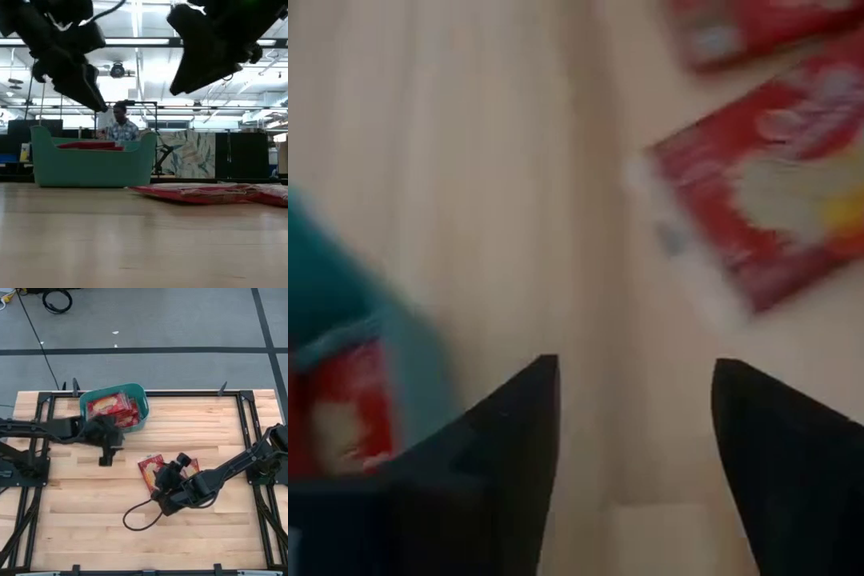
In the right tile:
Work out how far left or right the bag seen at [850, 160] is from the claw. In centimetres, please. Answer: right 10.7 cm
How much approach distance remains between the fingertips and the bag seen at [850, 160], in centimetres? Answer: 15.1 cm
